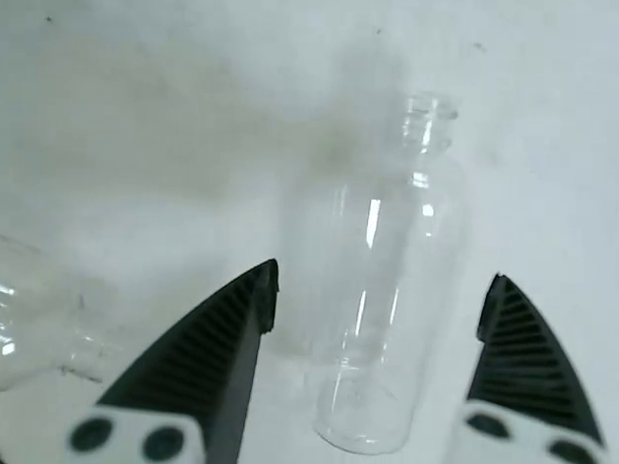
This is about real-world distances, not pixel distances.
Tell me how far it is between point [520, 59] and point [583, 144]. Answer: 3.9 cm
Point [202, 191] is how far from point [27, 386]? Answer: 10.4 cm
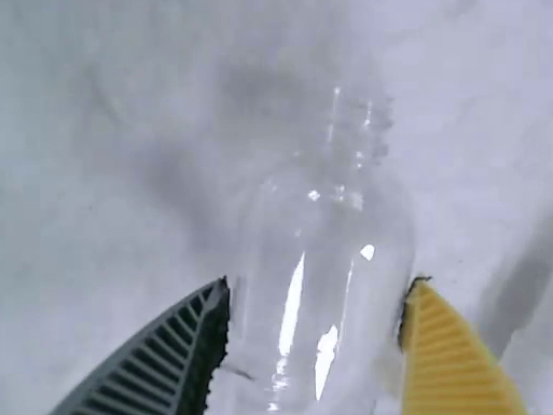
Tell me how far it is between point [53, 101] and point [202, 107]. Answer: 3.8 cm
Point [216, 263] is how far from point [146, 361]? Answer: 4.9 cm
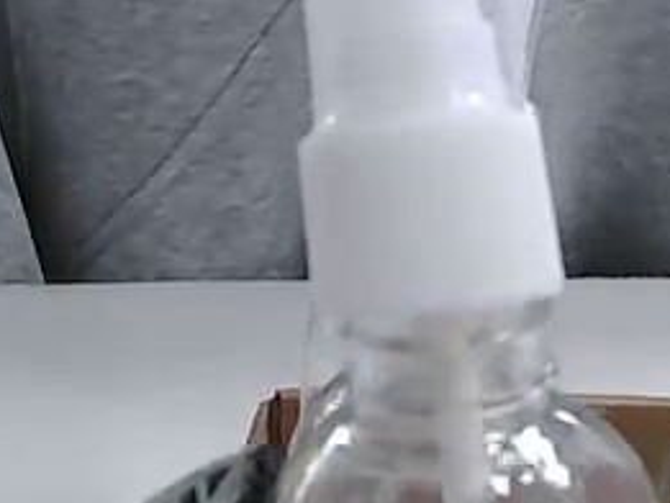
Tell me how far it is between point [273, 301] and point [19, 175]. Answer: 9.9 cm
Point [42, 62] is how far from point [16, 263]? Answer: 7.2 cm
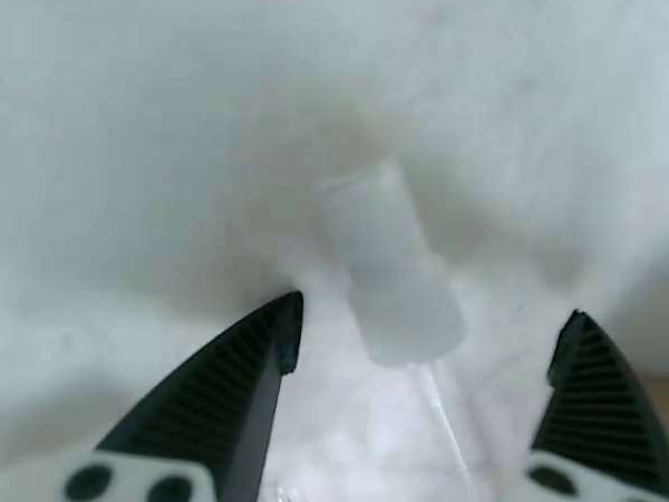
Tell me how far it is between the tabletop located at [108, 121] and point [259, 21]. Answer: 3.7 cm
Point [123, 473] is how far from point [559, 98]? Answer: 11.2 cm
